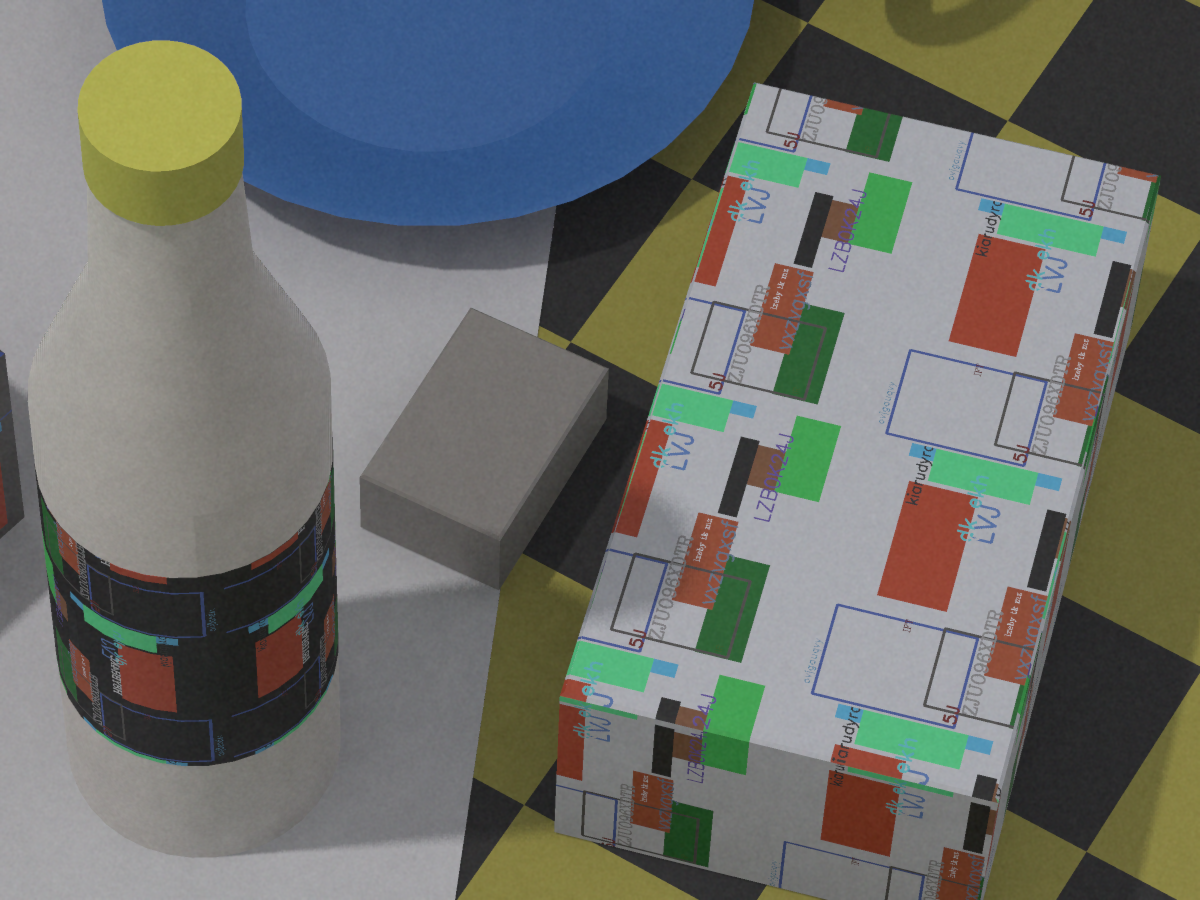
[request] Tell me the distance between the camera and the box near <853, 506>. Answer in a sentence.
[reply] From the lens, the box near <853, 506> is about 1.133m away.
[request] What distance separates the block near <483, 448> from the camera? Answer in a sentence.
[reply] The camera is separated from the block near <483, 448> by 1.183m.
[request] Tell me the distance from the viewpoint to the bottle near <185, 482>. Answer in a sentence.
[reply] The bottle near <185, 482> is at a depth of 1.029m.
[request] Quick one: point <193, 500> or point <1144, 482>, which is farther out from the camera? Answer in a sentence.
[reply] Given point <1144, 482> and point <193, 500>, the farther one from the lens is point <1144, 482>.
